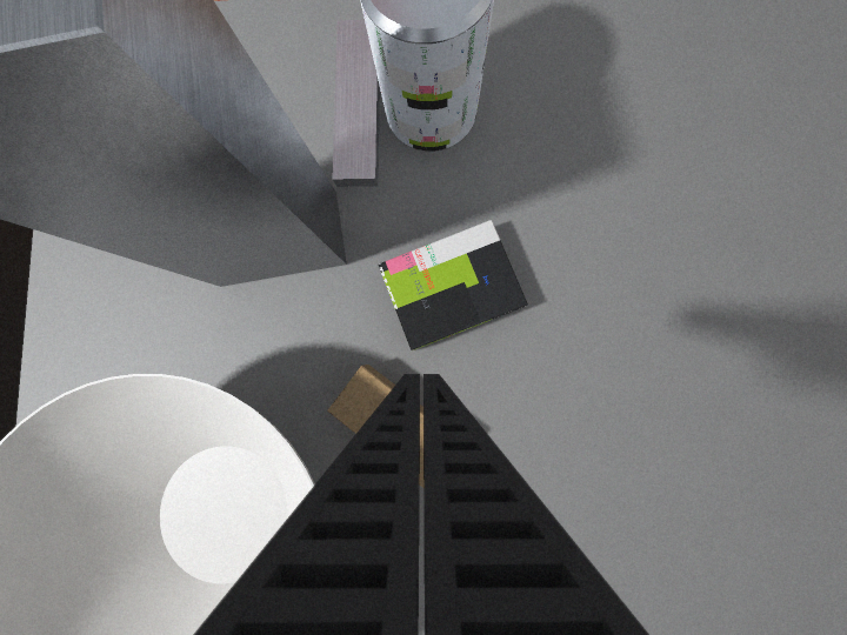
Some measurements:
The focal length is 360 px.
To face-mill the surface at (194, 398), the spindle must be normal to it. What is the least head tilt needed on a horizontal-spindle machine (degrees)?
34°
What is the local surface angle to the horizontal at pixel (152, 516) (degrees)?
47°
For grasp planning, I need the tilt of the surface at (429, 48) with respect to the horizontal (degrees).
89°
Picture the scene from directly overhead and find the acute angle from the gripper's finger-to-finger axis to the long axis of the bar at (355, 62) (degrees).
90°
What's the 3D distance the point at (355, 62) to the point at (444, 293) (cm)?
20.2 cm
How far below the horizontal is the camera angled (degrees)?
84°
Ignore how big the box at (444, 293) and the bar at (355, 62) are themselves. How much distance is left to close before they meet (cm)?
6.6 cm
